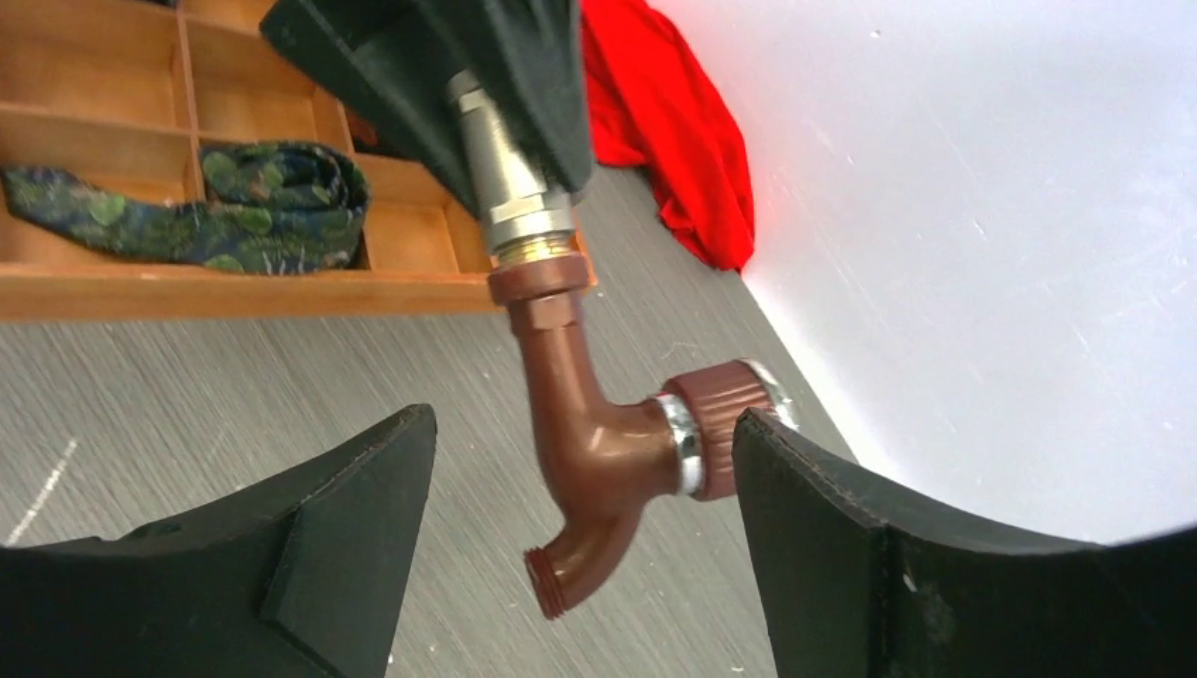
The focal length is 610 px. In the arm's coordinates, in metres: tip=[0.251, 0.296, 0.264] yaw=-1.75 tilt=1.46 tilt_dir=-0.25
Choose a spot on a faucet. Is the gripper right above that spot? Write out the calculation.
Faucet: at (600, 438)
Where the gripper would land: (571, 425)
Gap right in the picture: about 0.007 m
Gap up in the picture: about -0.002 m
Picture right, in the arm's axes = (cos(yaw), sin(yaw)) = (cos(-1.75), sin(-1.75)) = (-0.178, -0.984)
Picture up, in the arm's axes = (-sin(yaw), cos(yaw)) = (0.984, -0.178)
Move = gap right * picture right + gap up * picture up = 0.007 * (-0.178, -0.984) + (-0.002) * (0.984, -0.178) = (-0.003, -0.007) m
Target = tip + move = (0.251, 0.296) + (-0.003, -0.007) = (0.248, 0.289) m
Length of the move = sqrt((-0.003)^2 + (-0.007)^2) = 0.008 m
Lined up (within 0.02 m)? 0.008 < 0.02, so yes
